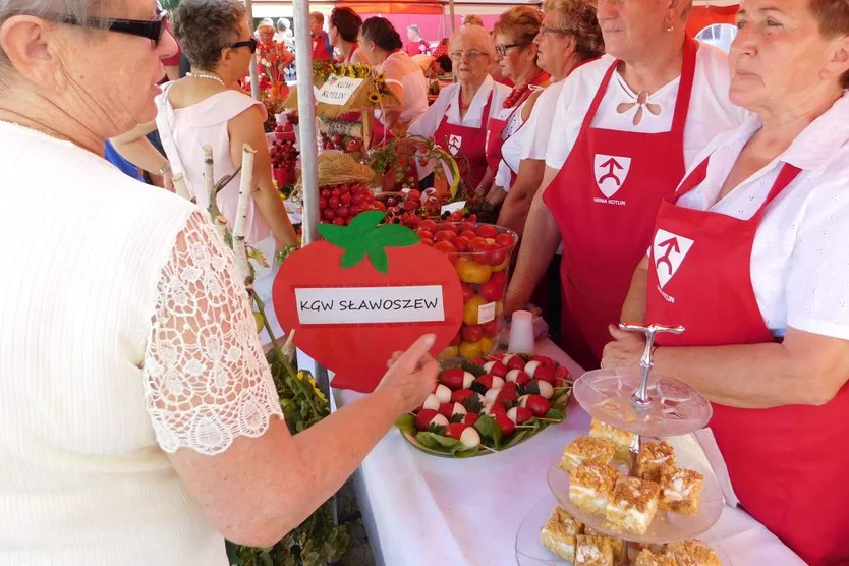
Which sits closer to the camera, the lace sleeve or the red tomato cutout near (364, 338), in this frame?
the lace sleeve
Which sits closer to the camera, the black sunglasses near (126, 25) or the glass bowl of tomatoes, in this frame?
the black sunglasses
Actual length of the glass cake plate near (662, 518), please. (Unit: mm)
~211 mm
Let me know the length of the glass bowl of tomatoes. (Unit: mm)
~255 mm
